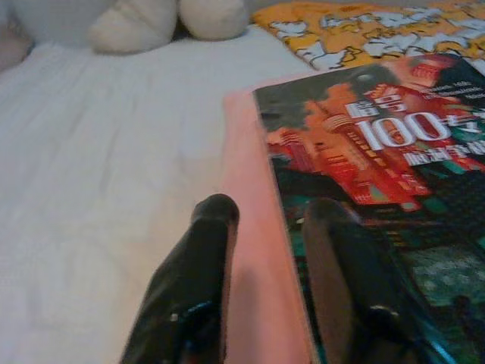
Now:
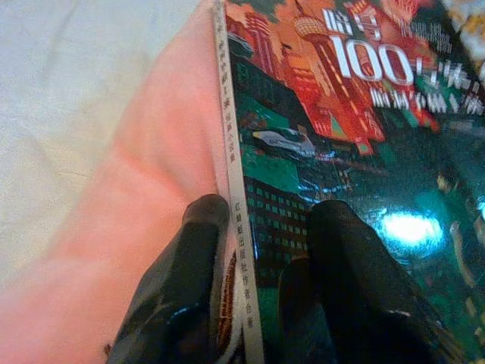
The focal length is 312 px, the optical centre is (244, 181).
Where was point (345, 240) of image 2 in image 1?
on the gripper
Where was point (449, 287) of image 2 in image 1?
out of view
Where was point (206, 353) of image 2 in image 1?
on the gripper
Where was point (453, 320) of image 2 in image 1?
out of view
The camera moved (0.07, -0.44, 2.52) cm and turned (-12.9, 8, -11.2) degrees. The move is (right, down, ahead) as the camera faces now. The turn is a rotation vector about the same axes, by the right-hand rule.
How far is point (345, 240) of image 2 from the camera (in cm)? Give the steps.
Same point in image 1: it moves with the camera, so can't triangulate
Depth ≈ 7.2 cm
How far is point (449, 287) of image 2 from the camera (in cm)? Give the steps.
Same point in image 1: out of view, so can't triangulate
Depth ≈ 10.7 cm
